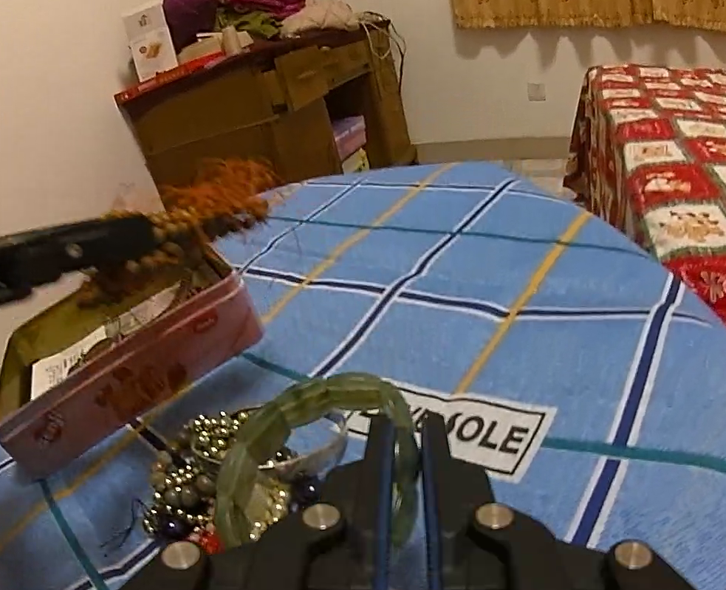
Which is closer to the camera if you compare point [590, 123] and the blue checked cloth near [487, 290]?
The blue checked cloth near [487, 290] is closest.

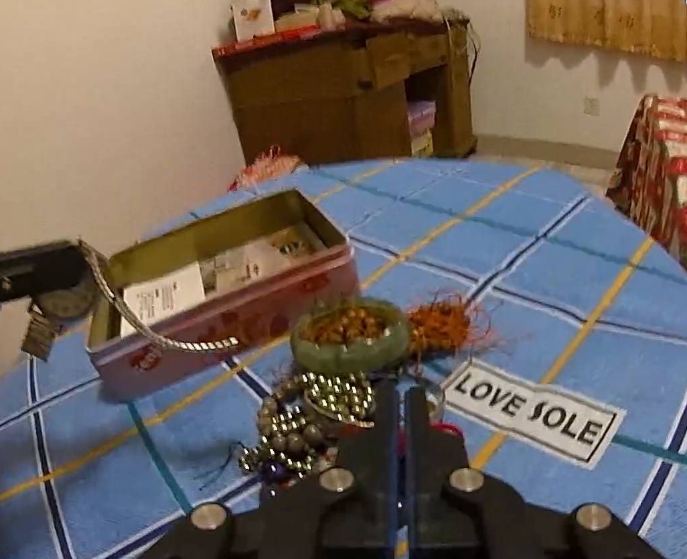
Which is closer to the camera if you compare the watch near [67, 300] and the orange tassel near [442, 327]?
The watch is closest.

